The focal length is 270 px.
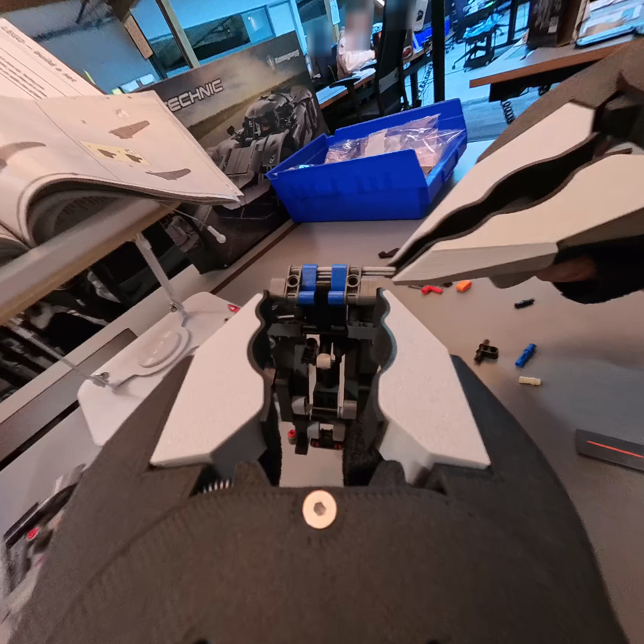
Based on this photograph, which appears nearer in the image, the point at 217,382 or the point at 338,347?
the point at 217,382

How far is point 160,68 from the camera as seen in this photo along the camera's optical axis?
16.304ft

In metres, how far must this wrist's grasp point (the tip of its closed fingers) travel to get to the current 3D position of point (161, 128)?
0.38

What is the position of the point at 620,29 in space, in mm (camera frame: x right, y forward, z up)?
(1106, 1001, 1083)

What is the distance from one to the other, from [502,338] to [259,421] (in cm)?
24.1

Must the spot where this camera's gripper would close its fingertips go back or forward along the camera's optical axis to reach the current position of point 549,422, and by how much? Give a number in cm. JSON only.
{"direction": "forward", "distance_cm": 3.1}

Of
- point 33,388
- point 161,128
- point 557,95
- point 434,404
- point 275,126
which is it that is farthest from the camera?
point 275,126

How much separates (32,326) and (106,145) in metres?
2.09

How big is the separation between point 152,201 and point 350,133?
0.45m

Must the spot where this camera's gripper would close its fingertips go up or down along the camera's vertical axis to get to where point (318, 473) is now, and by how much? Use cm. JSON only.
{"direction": "down", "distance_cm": 13.1}

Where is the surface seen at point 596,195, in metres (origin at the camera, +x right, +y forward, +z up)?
(0.101, 0.100, 0.047)

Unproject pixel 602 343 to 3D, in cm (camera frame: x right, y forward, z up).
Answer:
(21.5, 20.7, -1.7)

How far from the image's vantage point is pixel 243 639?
3.6 cm

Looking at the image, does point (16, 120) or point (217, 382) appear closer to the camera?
point (217, 382)

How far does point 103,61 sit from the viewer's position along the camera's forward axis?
15.830 ft

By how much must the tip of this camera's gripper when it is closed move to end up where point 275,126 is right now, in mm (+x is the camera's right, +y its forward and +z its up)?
(-89, 363, 357)

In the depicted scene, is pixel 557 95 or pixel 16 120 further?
pixel 16 120

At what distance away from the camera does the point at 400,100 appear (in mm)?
2227

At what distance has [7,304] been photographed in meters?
0.22

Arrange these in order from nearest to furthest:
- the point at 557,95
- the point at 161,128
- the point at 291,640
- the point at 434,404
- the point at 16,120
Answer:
1. the point at 291,640
2. the point at 434,404
3. the point at 557,95
4. the point at 16,120
5. the point at 161,128

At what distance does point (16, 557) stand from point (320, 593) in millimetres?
280

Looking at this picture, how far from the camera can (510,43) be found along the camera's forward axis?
4190mm

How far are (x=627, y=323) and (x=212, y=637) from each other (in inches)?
12.21

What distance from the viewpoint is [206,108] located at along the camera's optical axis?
1.409ft

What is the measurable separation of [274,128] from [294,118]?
0.187 ft

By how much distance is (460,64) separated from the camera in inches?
173.29

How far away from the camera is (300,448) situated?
153mm
